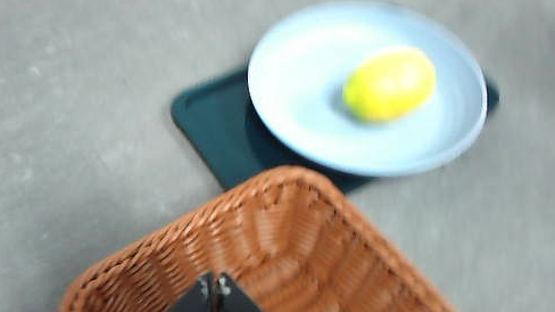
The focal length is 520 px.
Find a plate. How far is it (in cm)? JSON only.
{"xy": [304, 60], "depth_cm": 50.8}
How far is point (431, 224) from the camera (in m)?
0.41
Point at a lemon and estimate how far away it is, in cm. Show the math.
Pixel: (397, 78)
Edge pixels: (371, 57), (408, 112)
Size in pixels = √((408 - 371)² + (112 - 57)²) = 66 px
Real size ≈ 5.4 cm
Depth = focal length · real size / size in pixels = 520 · 5.4 / 66 = 42.5 cm
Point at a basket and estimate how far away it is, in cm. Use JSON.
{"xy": [283, 231], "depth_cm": 37.6}
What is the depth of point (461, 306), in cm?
36.6
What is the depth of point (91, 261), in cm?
39.1
